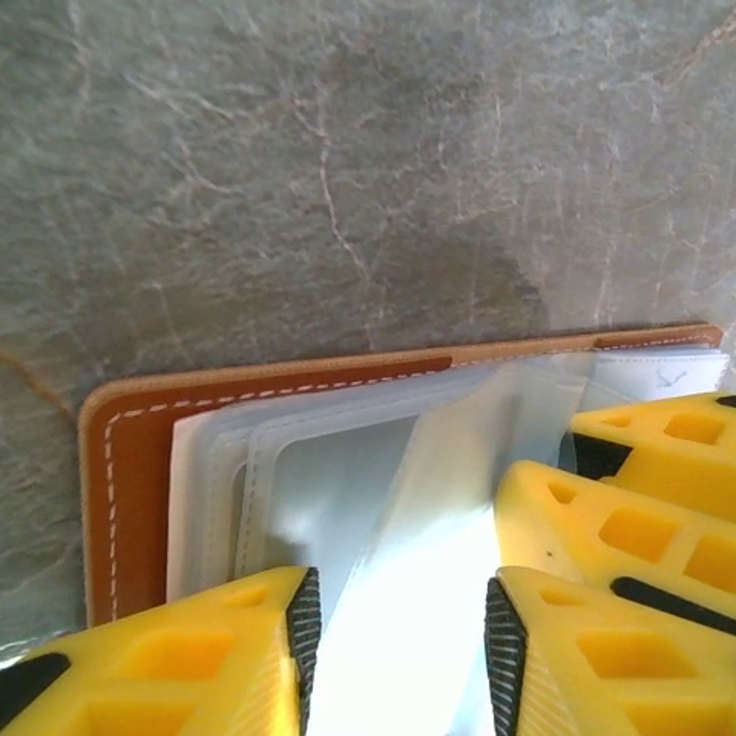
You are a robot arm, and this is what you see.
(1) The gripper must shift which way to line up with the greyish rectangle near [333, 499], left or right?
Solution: left
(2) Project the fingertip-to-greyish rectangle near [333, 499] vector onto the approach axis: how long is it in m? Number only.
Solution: 0.012
